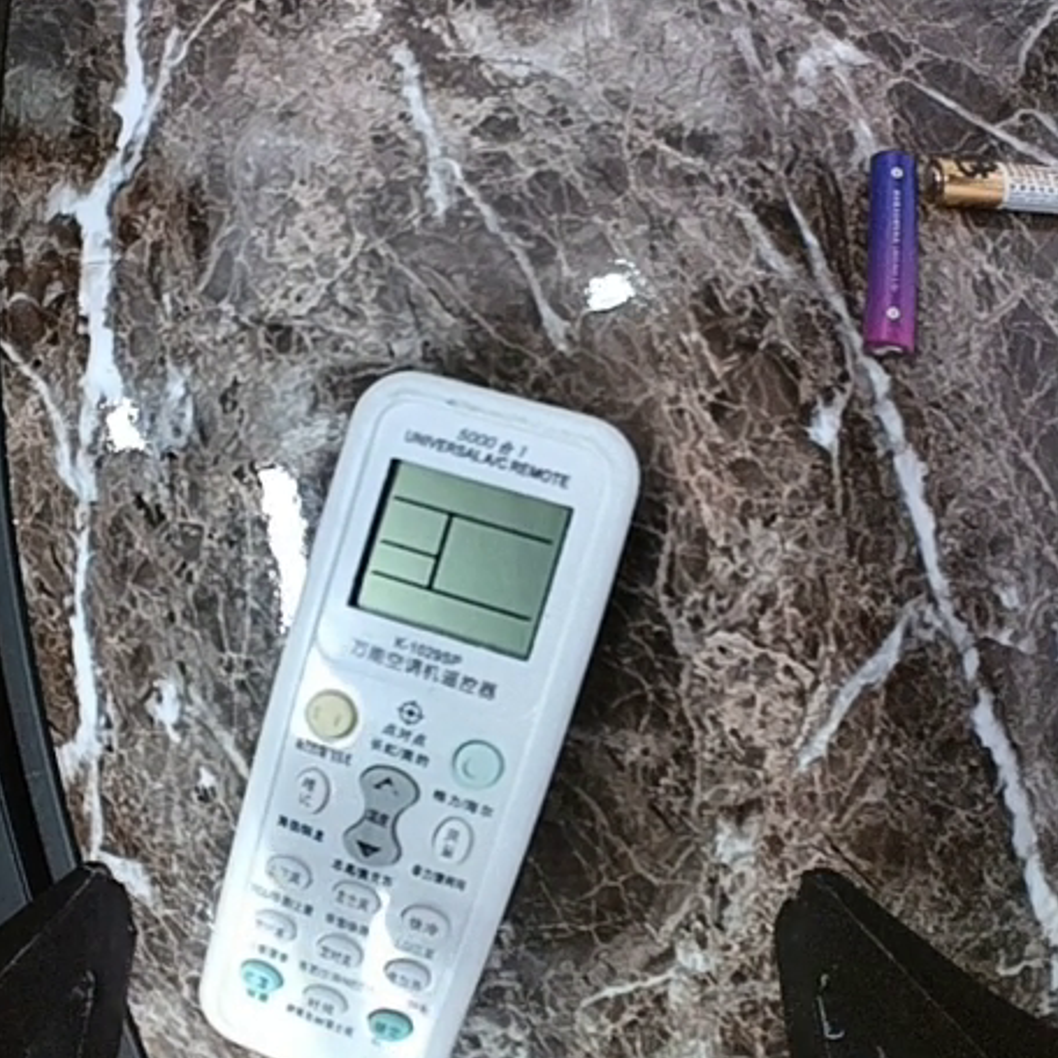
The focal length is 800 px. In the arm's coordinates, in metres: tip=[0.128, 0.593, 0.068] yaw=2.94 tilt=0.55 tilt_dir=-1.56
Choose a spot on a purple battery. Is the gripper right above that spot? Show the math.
Purple battery: pixel (892, 168)
Where the gripper would land: (482, 853)
Offset right in the picture ~ 0.082 m
Offset up in the picture ~ 0.125 m
Picture right, in the arm's axes = (cos(yaw), sin(yaw)) = (cos(2.94), sin(2.94)) = (-0.980, 0.200)
Picture up, in the arm's axes = (-sin(yaw), cos(yaw)) = (-0.200, -0.980)
Move = offset right * picture right + offset up * picture up = 0.082 * (-0.980, 0.200) + 0.125 * (-0.200, -0.980) = (-0.105, -0.106) m
New position = tip + move = (0.128, 0.593) + (-0.105, -0.106) = (0.023, 0.487) m
Distance to move = sqrt((-0.105)**2 + (-0.106)**2) = 0.149 m
Lined up (within 0.02 m)? 0.149 >= 0.02, so no
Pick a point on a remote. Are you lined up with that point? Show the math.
Remote: pixel (481, 504)
Where the gripper would land: (482, 853)
Offset right in the picture ~ 0.000 m
Offset up in the picture ~ 0.057 m
Picture right, in the arm's axes = (cos(yaw), sin(yaw)) = (cos(2.94), sin(2.94)) = (-0.980, 0.200)
Picture up, in the arm's axes = (-sin(yaw), cos(yaw)) = (-0.200, -0.980)
Move = offset right * picture right + offset up * picture up = 0.000 * (-0.980, 0.200) + 0.057 * (-0.200, -0.980) = (-0.011, -0.056) m
New position = tip + move = (0.128, 0.593) + (-0.011, -0.056) = (0.117, 0.537) m
Distance to move = sqrt((-0.011)**2 + (-0.056)**2) = 0.057 m
Lined up (within 0.02 m)? 0.057 >= 0.02, so no
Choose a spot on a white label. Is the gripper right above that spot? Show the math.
White label: pixel (1031, 186)
Where the gripper would land: (482, 853)
Offset right in the picture ~ 0.117 m
Offset up in the picture ~ 0.124 m
Picture right, in the arm's axes = (cos(yaw), sin(yaw)) = (cos(2.94), sin(2.94)) = (-0.980, 0.200)
Picture up, in the arm's axes = (-sin(yaw), cos(yaw)) = (-0.200, -0.980)
Move = offset right * picture right + offset up * picture up = 0.117 * (-0.980, 0.200) + 0.124 * (-0.200, -0.980) = (-0.139, -0.098) m
New position = tip + move = (0.128, 0.593) + (-0.139, -0.098) = (-0.011, 0.495) m
Distance to move = sqrt((-0.139)**2 + (-0.098)**2) = 0.170 m
Lined up (within 0.02 m)? 0.170 >= 0.02, so no
